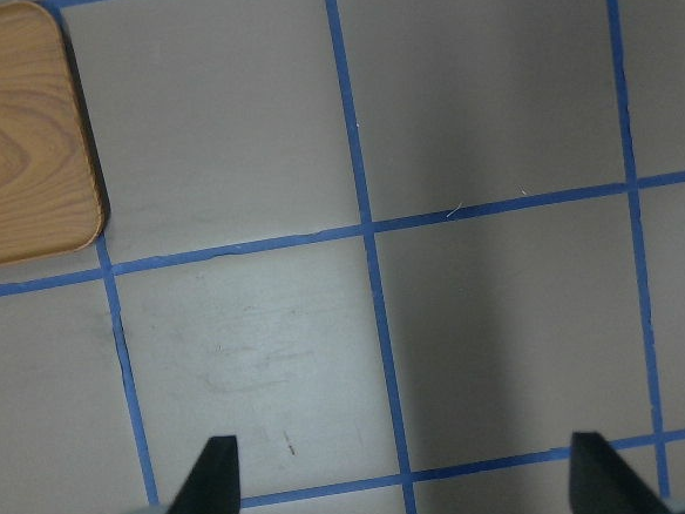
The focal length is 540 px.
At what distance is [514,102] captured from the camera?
475mm

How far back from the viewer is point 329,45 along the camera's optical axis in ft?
1.563

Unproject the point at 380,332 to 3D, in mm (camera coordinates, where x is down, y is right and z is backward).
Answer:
(70, 35, -502)

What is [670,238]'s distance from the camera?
0.483 m

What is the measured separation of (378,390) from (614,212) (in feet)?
0.884

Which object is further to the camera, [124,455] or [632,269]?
[124,455]

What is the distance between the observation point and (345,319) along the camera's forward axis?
50.2cm

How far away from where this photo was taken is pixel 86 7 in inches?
18.93

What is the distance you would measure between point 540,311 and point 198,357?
319 millimetres

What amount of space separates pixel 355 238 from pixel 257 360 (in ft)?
0.479

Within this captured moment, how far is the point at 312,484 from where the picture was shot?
0.519m

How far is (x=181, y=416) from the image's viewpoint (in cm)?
51.7

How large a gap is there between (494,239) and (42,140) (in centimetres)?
41.6

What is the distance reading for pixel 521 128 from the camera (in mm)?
478

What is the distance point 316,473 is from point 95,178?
1.111 ft

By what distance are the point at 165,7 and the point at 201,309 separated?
27.0 cm

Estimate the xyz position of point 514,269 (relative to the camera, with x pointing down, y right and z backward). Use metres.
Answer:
(0.011, 0.157, -0.491)

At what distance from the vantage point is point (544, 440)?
507 millimetres

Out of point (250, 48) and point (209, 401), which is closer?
point (250, 48)

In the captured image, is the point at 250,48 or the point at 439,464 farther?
the point at 439,464

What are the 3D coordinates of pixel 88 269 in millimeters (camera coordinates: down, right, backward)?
(11, -233, -505)
